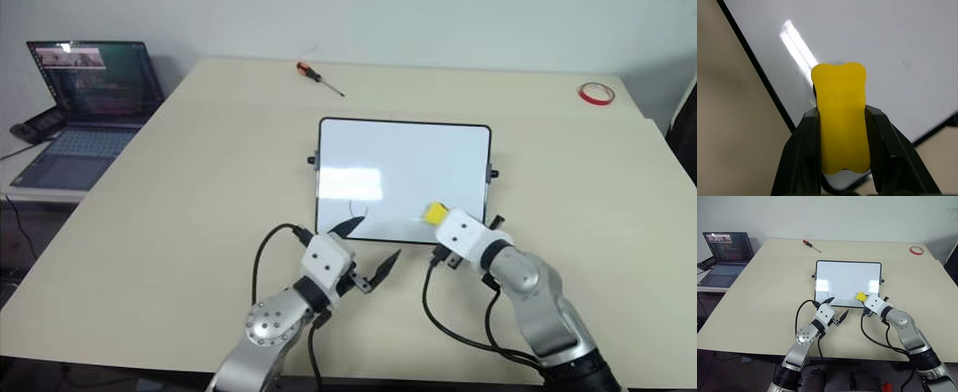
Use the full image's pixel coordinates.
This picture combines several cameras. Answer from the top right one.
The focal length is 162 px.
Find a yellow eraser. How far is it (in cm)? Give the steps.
Location: (840, 118)
Edges: (838, 64), (842, 169)
Span in pixels = sqrt((842 - 838)^2 + (169 - 64)^2) = 105 px
Real span: about 6.1 cm
Distance = focal length * real span / span in pixels = 162 * 6.1 / 105 = 9.4 cm
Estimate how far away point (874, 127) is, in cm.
7.6
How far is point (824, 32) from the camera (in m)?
0.130
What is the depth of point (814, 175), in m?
0.064
